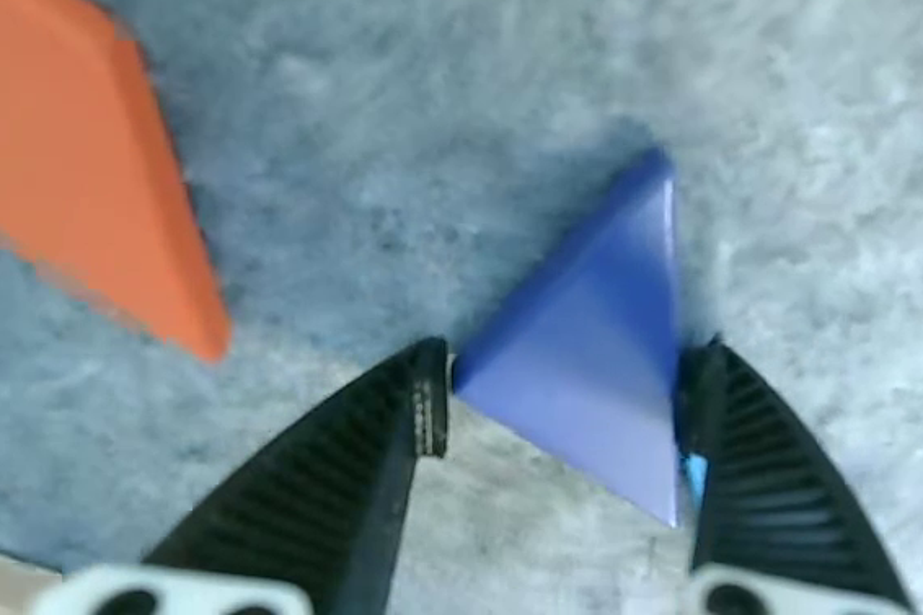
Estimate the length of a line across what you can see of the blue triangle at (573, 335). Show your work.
Real span ≈ 3.0 cm
Opposite edges: (477, 335), (677, 337)
Apparent span = √((677 - 477)² + (337 - 335)²) = 200 px
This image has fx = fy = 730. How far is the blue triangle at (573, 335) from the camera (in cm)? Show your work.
Distance = focal length · real span / apparent span = 730 · 3.0 / 200 = 10.9 cm
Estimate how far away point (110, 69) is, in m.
0.090
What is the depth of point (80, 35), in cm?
8.9
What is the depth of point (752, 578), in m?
0.075
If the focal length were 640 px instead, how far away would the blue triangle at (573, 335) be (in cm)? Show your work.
Distance = focal length · real span / apparent span = 640 · 3.0 / 200 = 9.6 cm
